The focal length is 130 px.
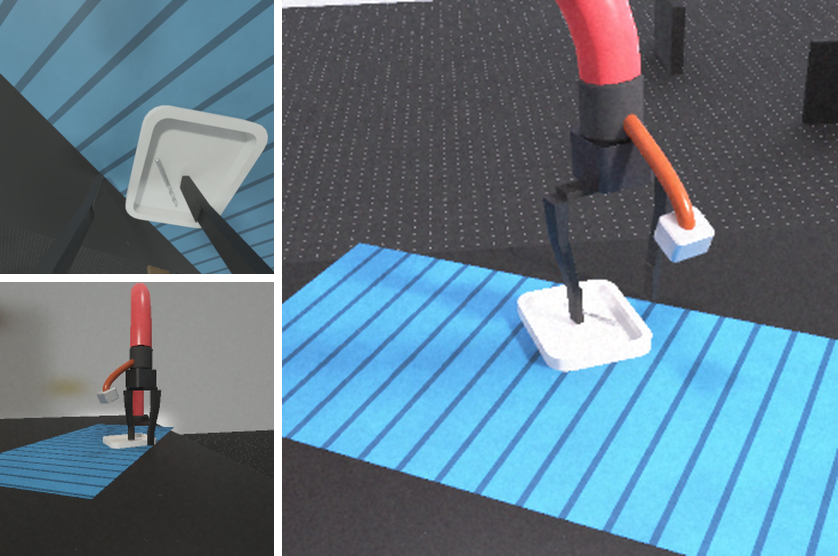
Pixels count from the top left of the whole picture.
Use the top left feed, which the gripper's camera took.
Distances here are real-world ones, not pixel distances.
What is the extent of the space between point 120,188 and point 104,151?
0.141 feet

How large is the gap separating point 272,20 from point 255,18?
0.01 metres

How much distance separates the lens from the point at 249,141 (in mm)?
106

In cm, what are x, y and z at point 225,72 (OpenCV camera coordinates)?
(6.0, -4.3, 9.4)

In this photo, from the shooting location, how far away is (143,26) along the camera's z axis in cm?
8.3

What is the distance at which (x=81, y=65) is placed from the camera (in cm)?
8.9

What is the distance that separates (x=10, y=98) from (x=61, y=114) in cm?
4.1

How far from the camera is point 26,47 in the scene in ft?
0.27

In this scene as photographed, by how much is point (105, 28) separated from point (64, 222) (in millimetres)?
195

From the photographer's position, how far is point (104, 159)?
115 millimetres

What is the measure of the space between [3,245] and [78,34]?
107.08 inches

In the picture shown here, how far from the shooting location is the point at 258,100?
0.334 ft

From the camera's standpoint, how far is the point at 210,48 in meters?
0.09

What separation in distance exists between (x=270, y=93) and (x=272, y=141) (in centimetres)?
4.0

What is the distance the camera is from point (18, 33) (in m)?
0.08

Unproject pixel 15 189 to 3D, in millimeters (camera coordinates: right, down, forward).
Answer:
(-131, 57, 125)

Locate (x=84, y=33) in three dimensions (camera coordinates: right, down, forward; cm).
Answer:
(-3.4, -6.6, 8.2)

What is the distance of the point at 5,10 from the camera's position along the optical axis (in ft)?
0.25
